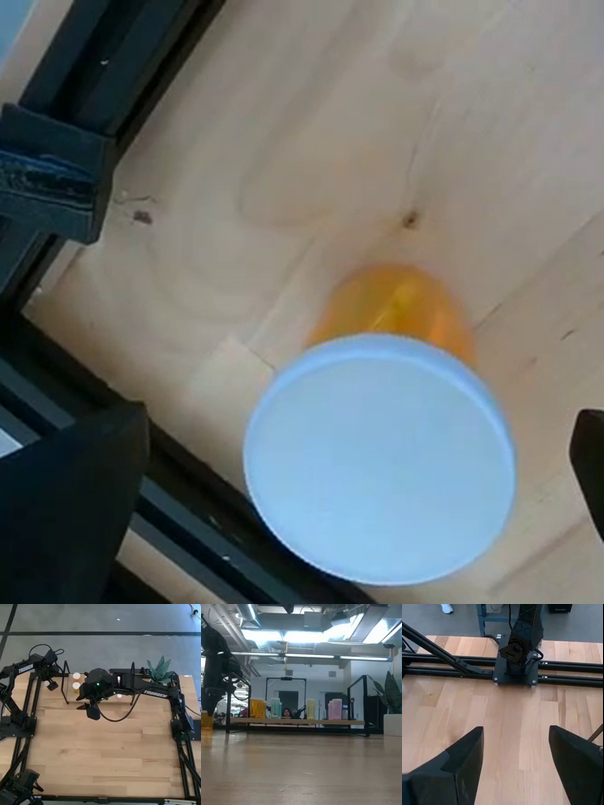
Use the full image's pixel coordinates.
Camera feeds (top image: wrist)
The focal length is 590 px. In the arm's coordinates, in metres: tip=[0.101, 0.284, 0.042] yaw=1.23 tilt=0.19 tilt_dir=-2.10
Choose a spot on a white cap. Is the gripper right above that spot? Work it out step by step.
White cap: pixel (381, 488)
Where the gripper would land: (363, 435)
Error right in the image ≈ 0.005 m
Error up in the image ≈ -0.002 m
Image right, in the arm's axes = (cos(yaw), sin(yaw)) = (cos(1.23), sin(1.23)) = (0.334, 0.942)
Image up, in the arm's axes = (-sin(yaw), cos(yaw)) = (-0.942, 0.334)
Move = error right × image right + error up × image up = 0.005 × (0.334, 0.942) + (-0.002) × (-0.942, 0.334) = (0.004, 0.004) m
New position = tip + move = (0.101, 0.284) + (0.004, 0.004) = (0.105, 0.288) m
Distance to move = √(0.004² + 0.004²) = 0.006 m
Lined up (within 0.02 m)? 0.006 < 0.02, so yes
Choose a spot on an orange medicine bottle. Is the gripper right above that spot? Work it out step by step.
Orange medicine bottle: pixel (397, 313)
Where the gripper would land: (363, 435)
Error right in the image ≈ 0.005 m
Error up in the image ≈ 0.013 m
Image right, in the arm's axes = (cos(yaw), sin(yaw)) = (cos(1.23), sin(1.23)) = (0.334, 0.942)
Image up, in the arm's axes = (-sin(yaw), cos(yaw)) = (-0.942, 0.334)
Move = error right × image right + error up × image up = 0.005 × (0.334, 0.942) + 0.013 × (-0.942, 0.334) = (-0.011, 0.009) m
New position = tip + move = (0.101, 0.284) + (-0.011, 0.009) = (0.090, 0.293) m
Distance to move = √((-0.011)² + 0.009²) = 0.014 m
Lined up (within 0.02 m)? 0.014 < 0.02, so yes
